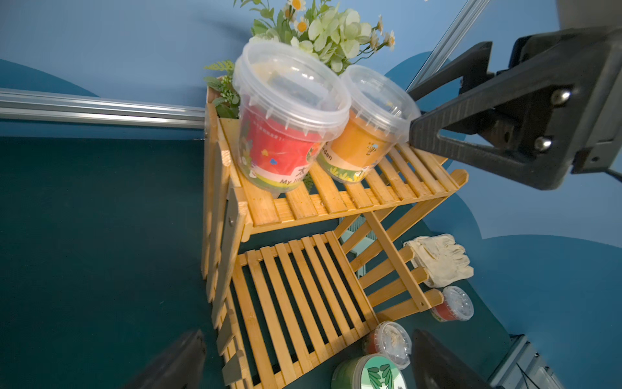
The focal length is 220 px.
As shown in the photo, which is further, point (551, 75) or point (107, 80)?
point (107, 80)

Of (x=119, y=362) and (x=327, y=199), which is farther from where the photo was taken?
(x=119, y=362)

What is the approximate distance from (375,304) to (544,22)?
2.184 ft

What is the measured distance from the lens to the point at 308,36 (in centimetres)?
26.3

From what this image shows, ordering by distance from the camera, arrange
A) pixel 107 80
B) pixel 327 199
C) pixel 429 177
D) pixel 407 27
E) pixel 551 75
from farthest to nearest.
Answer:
pixel 407 27
pixel 107 80
pixel 429 177
pixel 327 199
pixel 551 75

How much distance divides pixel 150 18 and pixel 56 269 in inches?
14.58

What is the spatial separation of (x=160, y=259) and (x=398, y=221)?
1.279 feet

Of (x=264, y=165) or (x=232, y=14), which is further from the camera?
(x=232, y=14)

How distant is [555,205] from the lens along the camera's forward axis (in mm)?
494

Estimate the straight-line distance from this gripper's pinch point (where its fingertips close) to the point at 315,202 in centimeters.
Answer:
9.7

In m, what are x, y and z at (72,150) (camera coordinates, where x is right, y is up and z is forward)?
(-0.413, 0.102, 0.386)

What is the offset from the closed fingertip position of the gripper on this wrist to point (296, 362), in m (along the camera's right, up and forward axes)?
(-0.015, -0.168, 0.241)

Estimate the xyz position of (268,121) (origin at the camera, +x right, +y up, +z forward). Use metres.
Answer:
(-0.020, 0.043, 0.112)

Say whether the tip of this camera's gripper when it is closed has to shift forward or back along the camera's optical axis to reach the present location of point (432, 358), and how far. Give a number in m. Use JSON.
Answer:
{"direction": "back", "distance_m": 0.024}

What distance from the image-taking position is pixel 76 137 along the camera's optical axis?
1.312ft

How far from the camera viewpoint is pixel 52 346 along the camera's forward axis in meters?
0.257

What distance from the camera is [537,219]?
522 millimetres

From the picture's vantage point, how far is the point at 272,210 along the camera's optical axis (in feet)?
0.490

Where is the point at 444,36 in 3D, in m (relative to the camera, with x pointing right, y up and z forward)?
(0.379, 0.449, 0.601)

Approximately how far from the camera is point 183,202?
414 mm

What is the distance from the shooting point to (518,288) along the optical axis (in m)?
0.568

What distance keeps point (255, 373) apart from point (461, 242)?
655mm

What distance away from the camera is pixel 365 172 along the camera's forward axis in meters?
0.188

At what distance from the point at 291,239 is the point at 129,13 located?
432mm

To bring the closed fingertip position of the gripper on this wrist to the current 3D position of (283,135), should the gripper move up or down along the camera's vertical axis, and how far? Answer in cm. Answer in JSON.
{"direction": "up", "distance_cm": 8.9}

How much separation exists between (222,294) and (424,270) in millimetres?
288

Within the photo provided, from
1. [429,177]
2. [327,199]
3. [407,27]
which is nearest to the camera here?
[327,199]
